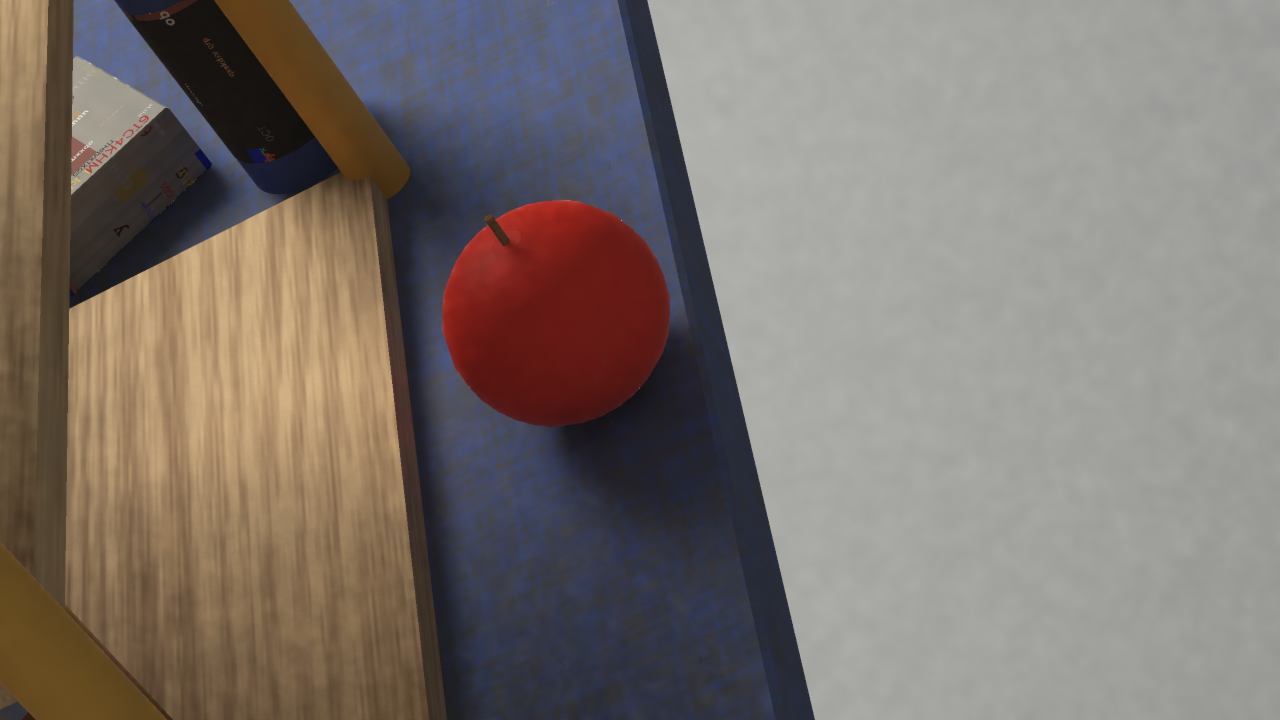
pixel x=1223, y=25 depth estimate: 232.6 centimetres
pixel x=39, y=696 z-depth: 61.4 centimetres
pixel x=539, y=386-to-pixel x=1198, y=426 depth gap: 120.7 centimetres
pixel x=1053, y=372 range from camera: 216.3 centimetres
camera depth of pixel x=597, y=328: 85.3 centimetres
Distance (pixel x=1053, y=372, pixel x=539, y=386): 134.2 centimetres
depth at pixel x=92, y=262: 106.3 centimetres
